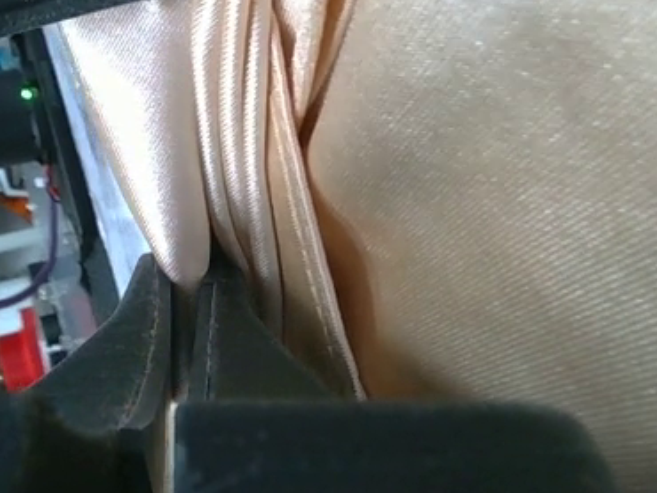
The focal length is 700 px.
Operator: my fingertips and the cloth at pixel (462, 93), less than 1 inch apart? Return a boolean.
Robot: false
